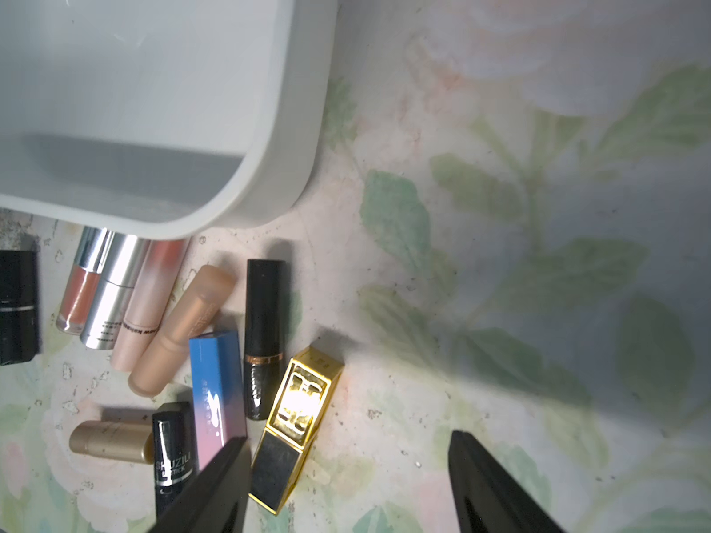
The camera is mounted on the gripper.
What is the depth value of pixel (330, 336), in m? ~0.163 metres
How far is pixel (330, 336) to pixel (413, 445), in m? ~0.067 metres
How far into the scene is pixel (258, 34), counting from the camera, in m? ~0.167 metres
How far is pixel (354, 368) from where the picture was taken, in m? ~0.159 metres
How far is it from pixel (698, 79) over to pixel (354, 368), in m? ~0.183 metres
